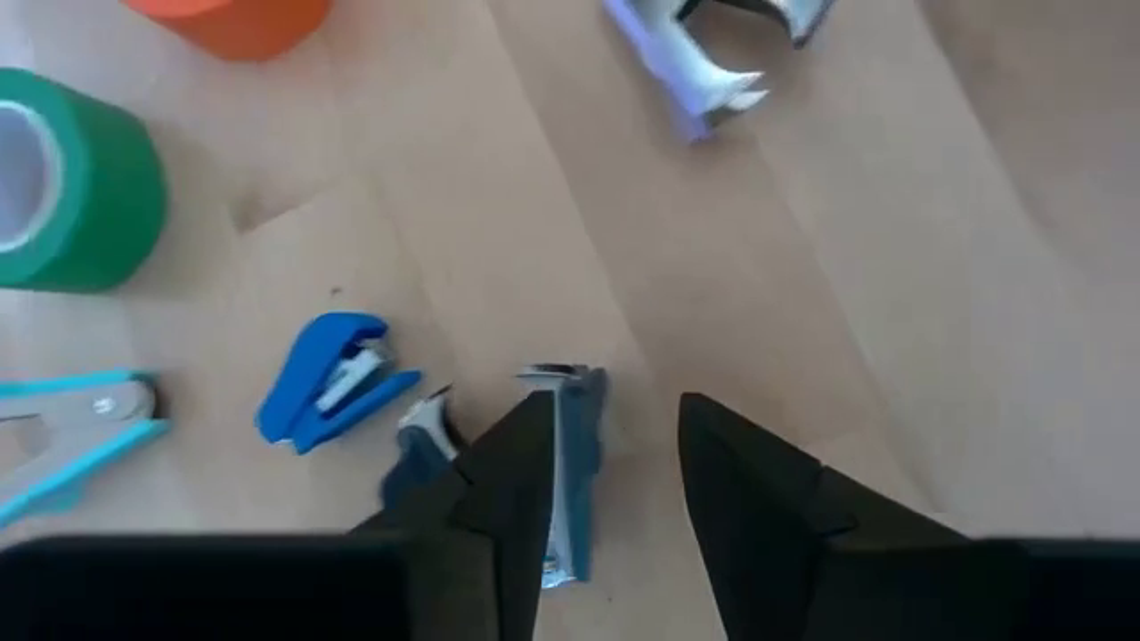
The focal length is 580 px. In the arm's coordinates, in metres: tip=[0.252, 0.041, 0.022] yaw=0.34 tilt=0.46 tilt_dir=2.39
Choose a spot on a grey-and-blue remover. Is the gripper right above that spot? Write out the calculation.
Grey-and-blue remover: at (569, 467)
Spot straight below the gripper: (641, 398)
Offset right in the image: about -0.013 m
Offset up in the image: about -0.013 m
Image right, in the arm's axes = (cos(yaw), sin(yaw)) = (cos(0.34), sin(0.34)) = (0.943, 0.333)
Image up, in the arm's axes = (-sin(yaw), cos(yaw)) = (-0.333, 0.943)
Move = offset right * image right + offset up * image up = -0.013 * (0.943, 0.333) + (-0.013) * (-0.333, 0.943) = (-0.008, -0.017) m
New position = tip + move = (0.252, 0.041) + (-0.008, -0.017) = (0.244, 0.024) m
Distance to move = sqrt((-0.008)^2 + (-0.017)^2) = 0.019 m
Lined up (within 0.02 m)? 0.019 < 0.02, so yes
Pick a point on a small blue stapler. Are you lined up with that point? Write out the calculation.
Small blue stapler: at (330, 378)
Spot straight below the gripper: (641, 398)
Offset right in the image: about -0.077 m
Offset up in the image: about 0.005 m
Image right, in the arm's axes = (cos(yaw), sin(yaw)) = (cos(0.34), sin(0.34)) = (0.943, 0.333)
Image up, in the arm's axes = (-sin(yaw), cos(yaw)) = (-0.333, 0.943)
Move = offset right * image right + offset up * image up = -0.077 * (0.943, 0.333) + 0.005 * (-0.333, 0.943) = (-0.074, -0.021) m
New position = tip + move = (0.252, 0.041) + (-0.074, -0.021) = (0.178, 0.020) m
Distance to move = sqrt((-0.074)^2 + (-0.021)^2) = 0.077 m
Lined up (within 0.02 m)? 0.077 >= 0.02, so no
